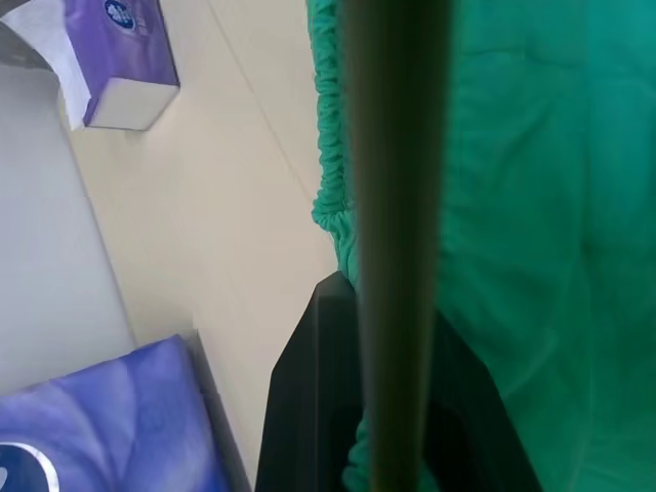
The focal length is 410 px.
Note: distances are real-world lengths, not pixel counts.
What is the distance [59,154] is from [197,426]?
467 mm

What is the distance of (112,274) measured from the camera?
54.4 cm

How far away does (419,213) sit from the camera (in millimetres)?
83

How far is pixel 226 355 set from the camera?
362mm

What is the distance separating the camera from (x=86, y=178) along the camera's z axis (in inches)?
22.79

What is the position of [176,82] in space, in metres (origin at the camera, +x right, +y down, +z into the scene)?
(-0.129, -0.147, 0.355)

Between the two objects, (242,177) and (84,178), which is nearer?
(242,177)

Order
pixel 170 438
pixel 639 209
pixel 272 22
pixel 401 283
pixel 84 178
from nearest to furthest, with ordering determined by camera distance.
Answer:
pixel 401 283, pixel 639 209, pixel 272 22, pixel 170 438, pixel 84 178

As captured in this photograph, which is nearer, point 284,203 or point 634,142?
point 634,142

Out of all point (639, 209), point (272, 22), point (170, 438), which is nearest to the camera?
point (639, 209)

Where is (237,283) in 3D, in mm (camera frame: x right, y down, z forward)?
(-71, 28, 331)

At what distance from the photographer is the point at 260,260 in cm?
30.1

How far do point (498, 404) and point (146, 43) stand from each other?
1.276 ft

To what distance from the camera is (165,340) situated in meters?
0.374

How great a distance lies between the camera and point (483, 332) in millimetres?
91

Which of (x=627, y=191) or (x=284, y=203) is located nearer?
(x=627, y=191)

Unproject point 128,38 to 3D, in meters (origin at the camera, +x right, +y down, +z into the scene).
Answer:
(-0.163, -0.177, 0.336)

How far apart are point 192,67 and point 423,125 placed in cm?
31.8

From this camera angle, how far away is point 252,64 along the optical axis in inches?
10.92

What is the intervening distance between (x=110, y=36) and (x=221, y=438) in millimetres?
364

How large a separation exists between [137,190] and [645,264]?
0.463 meters

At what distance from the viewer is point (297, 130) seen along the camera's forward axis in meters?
0.254

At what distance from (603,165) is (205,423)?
350mm
